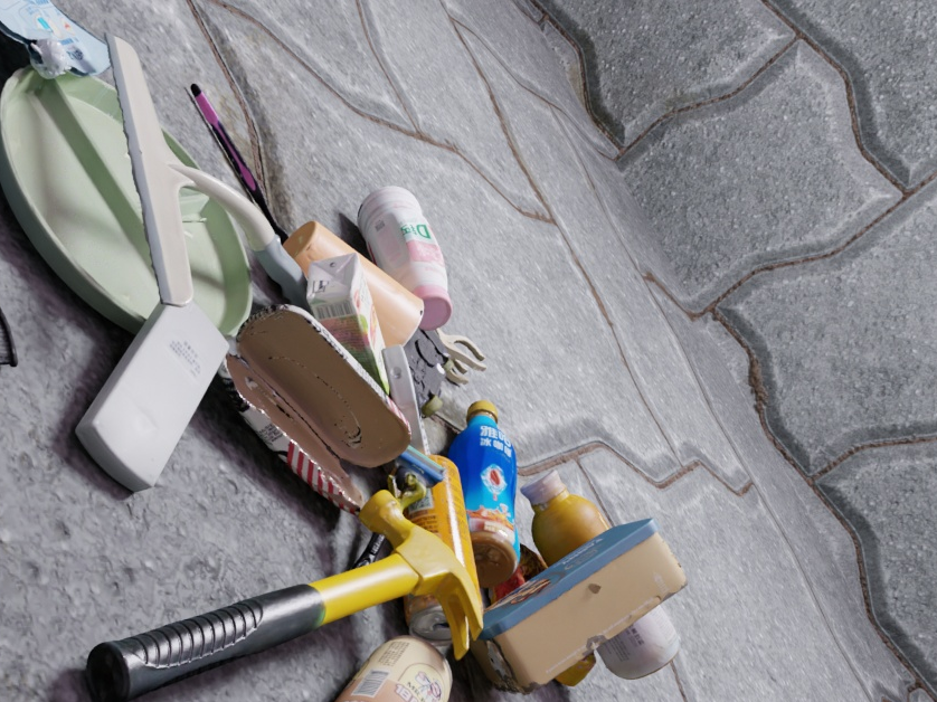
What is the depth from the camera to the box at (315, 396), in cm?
73.5
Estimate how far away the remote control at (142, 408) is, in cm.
62.7
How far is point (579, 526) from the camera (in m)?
0.87
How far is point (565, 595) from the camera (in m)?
0.78
